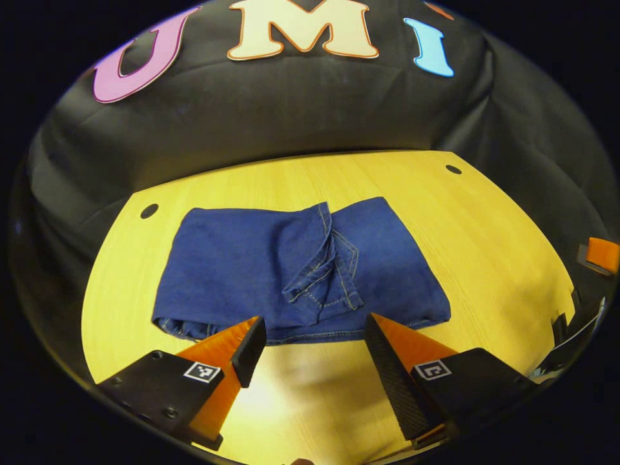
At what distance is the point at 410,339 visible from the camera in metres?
0.089

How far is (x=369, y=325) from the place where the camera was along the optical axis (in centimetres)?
12.8

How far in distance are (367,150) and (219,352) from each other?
0.489 metres

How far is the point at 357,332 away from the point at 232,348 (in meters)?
0.132

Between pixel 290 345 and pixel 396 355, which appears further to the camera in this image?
pixel 290 345

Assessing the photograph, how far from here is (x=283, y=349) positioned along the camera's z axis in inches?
6.76

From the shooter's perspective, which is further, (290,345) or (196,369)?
(290,345)

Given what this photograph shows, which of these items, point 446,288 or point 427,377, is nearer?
point 427,377

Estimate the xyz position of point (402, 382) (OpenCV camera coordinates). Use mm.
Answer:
(39, 72, 58)

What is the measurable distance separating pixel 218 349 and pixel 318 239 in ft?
0.592

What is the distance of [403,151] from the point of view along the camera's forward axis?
443 millimetres

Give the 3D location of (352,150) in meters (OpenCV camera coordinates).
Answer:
(0.094, -0.210, 0.427)

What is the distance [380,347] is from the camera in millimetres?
98

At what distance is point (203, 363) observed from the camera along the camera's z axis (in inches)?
2.68

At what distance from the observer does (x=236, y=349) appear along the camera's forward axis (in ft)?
0.282

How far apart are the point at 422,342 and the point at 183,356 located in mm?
124

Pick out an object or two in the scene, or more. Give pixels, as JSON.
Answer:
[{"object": "table", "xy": [482, 258]}]

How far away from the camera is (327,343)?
6.90 inches
